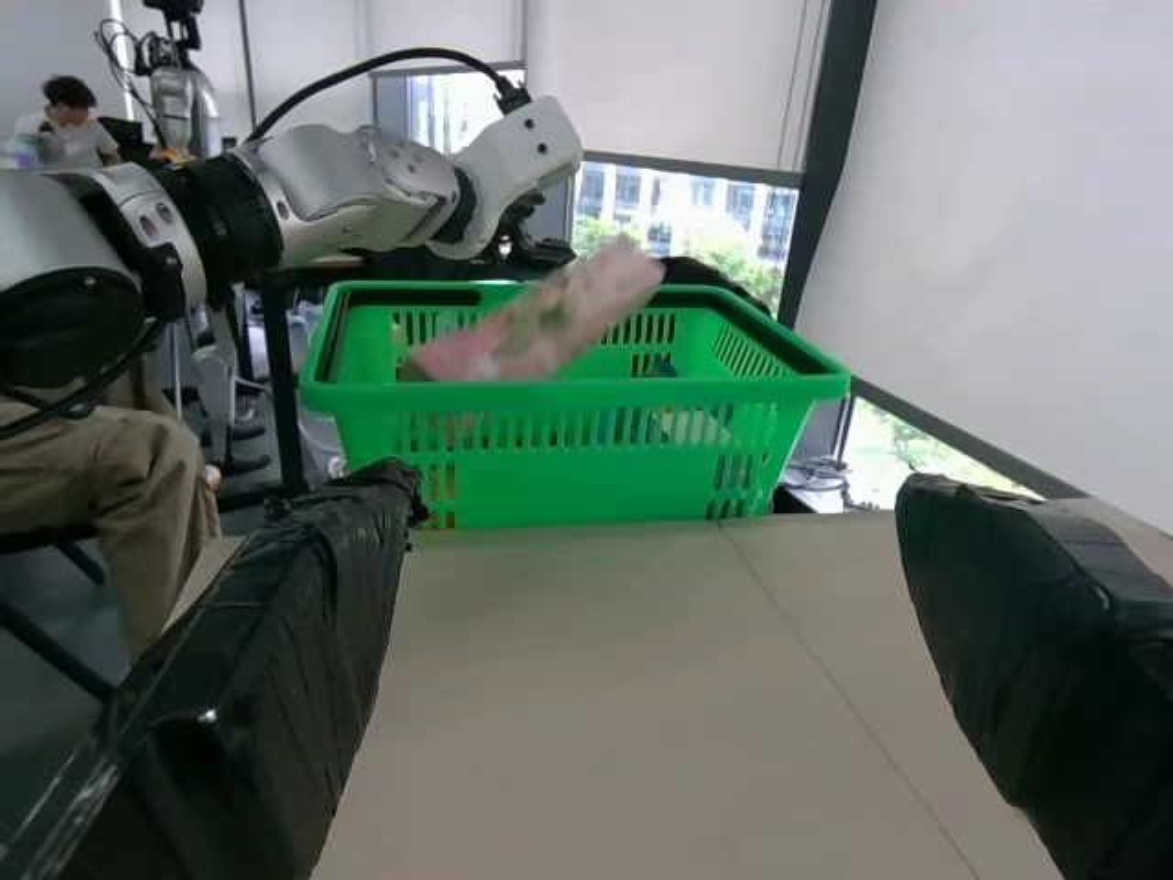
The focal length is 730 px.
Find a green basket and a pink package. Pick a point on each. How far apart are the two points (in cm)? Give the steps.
Green basket: at (569, 431), depth ≈ 53.0 cm
Pink package: at (534, 318), depth ≈ 54.4 cm
Gap across the image ≈ 8.9 cm
Depth gap = 54.4 − 53.0 = 1.4 cm
Total distance = √(gap across the image² + depth gap²) = √(8.9² + 1.4²) = 9.0 cm
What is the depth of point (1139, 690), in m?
0.060
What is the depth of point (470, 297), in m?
0.737
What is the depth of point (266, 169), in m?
0.324
